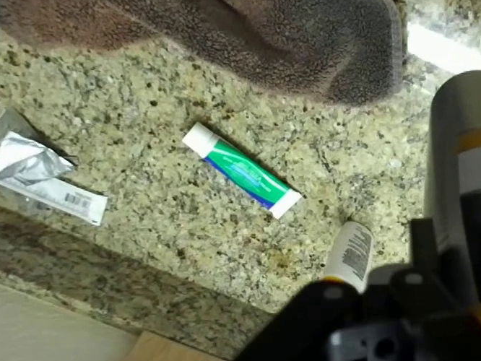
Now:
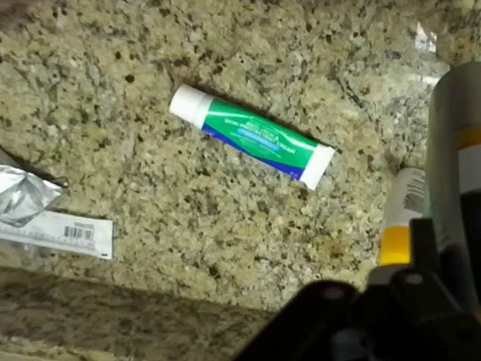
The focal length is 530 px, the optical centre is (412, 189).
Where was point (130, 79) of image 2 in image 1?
[154, 103]
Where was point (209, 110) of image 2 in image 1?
[214, 147]
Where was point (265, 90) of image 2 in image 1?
[259, 141]
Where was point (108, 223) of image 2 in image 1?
[104, 199]
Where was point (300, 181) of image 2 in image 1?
[269, 210]
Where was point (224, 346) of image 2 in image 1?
[179, 315]
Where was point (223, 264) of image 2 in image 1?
[190, 250]
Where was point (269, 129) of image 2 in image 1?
[256, 171]
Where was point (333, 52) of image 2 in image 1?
[318, 130]
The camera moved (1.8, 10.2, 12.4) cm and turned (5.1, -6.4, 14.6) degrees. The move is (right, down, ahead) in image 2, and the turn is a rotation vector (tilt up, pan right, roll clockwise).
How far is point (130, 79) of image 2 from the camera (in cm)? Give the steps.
In image 1: (154, 103)
Lens distortion: small
Without the rotation = (154, 103) rotated by (-5.1, 6.4, -14.6) degrees = (218, 210)
Disparity in y = 210 - 79 = 131 px
Pixels from centre = 210 - 189 = 21 px
Depth = (focal length * move down - pixels from centre * move ahead) / disparity = (530 * 10.2 - 21 * 12.4) / 131 = (5406 - 260.4) / 131 = 5145.6 / 131 = 39.3 cm
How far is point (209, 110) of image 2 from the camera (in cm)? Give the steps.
In image 1: (214, 147)
Lens distortion: small
Without the rotation = (214, 147) rotated by (-5.1, 6.4, -14.6) degrees = (280, 237)
Disparity in y = 237 - 110 = 127 px
Pixels from centre = 237 - 189 = 48 px
Depth = (focal length * move down - pixels from centre * move ahead) / disparity = (530 * 10.2 - 48 * 12.4) / 127 = (5406 - 595.2) / 127 = 4810.8 / 127 = 37.9 cm
